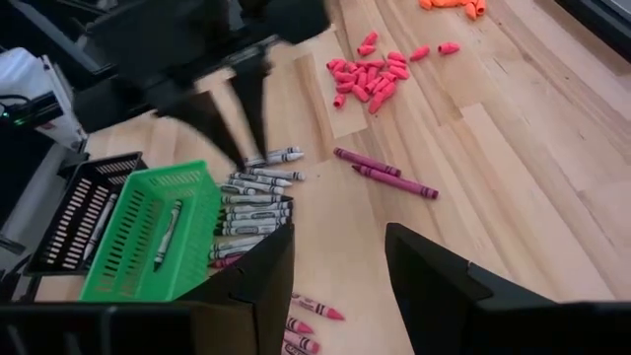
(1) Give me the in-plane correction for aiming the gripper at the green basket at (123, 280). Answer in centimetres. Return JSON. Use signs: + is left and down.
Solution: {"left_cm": 21.9, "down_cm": 17.1}
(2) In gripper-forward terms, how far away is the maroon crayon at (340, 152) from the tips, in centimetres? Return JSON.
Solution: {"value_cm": 25.2}
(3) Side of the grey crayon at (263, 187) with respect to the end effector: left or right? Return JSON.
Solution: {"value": "left"}
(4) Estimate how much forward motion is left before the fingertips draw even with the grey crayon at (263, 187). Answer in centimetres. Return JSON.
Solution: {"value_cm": 24.4}
